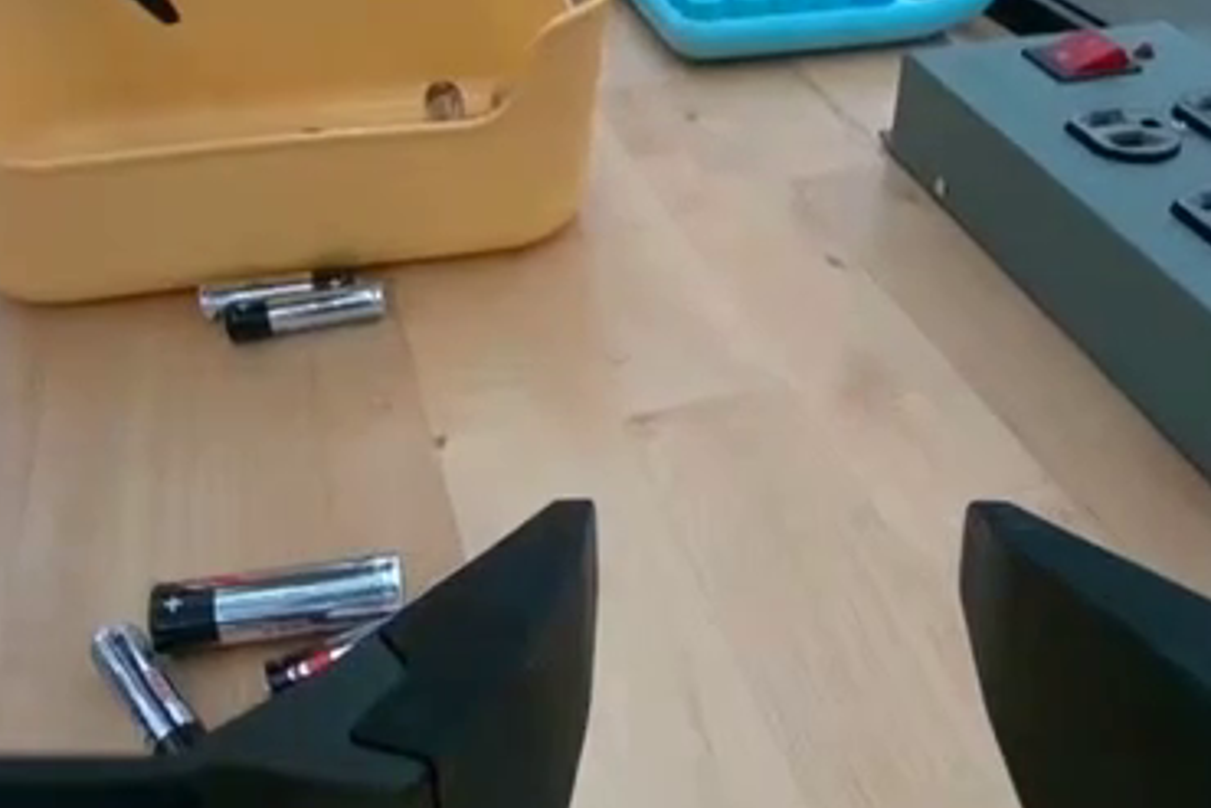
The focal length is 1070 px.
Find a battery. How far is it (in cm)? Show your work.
Location: (306, 600)
Opposite edges: (148, 620), (401, 587)
Size in the image = sqrt((401 - 148)**2 + (620 - 587)**2) = 255 px
True size ~ 4.9 cm
Depth = focal length * true size / size in the image = 1070 * 4.9 / 255 = 20.6 cm
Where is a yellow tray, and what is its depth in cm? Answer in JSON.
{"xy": [139, 155], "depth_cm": 26.8}
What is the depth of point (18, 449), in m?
0.26
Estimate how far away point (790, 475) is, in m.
0.26
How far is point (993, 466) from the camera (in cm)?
26.0
